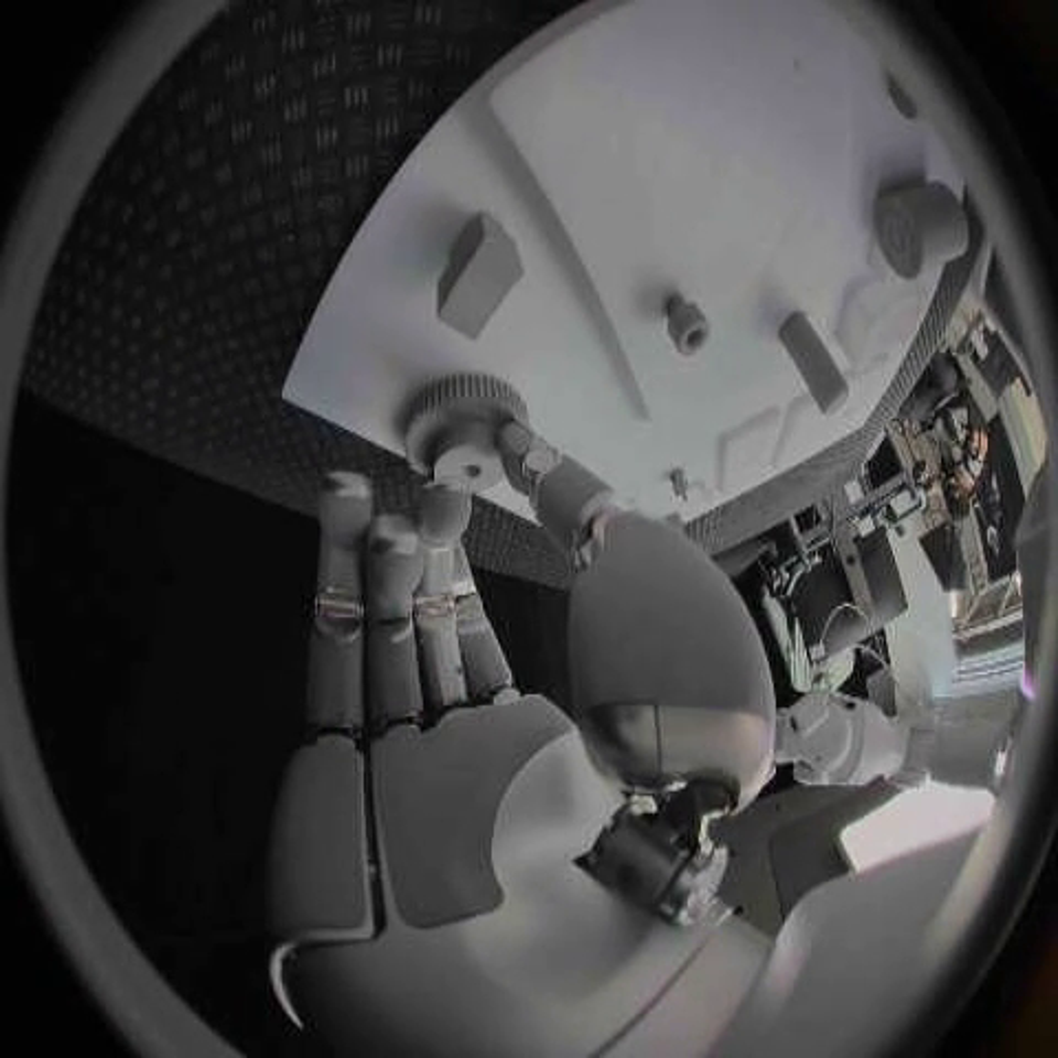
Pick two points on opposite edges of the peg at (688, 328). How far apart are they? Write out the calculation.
Real size ≈ 1.7 cm
Edge pixels: (670, 298), (700, 347)
Size in pixels = sqrt((700 - 670)^2 + (347 - 298)^2) = 57 px
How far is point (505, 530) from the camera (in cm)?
26.0
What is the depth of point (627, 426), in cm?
16.4
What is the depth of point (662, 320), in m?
0.091
